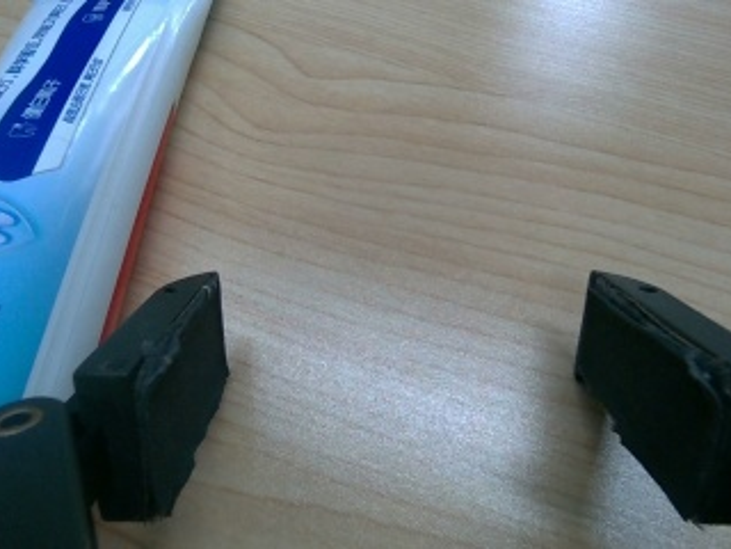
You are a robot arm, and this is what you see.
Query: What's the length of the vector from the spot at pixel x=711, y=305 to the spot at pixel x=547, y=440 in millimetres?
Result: 52 millimetres.
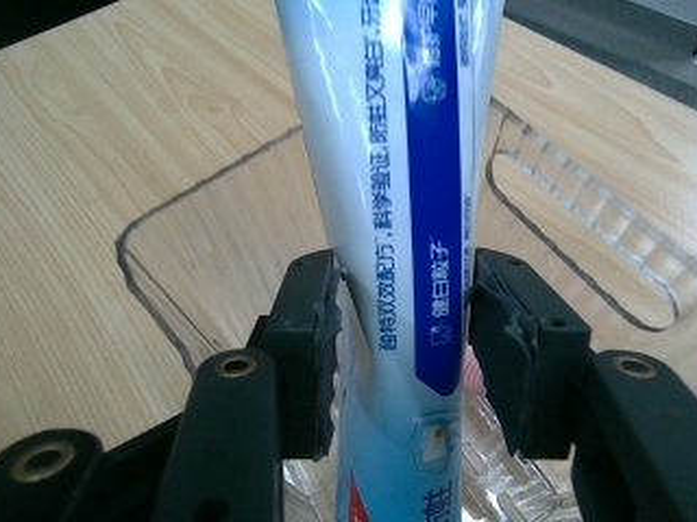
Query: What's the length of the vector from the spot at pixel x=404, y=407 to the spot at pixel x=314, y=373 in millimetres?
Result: 21 millimetres.
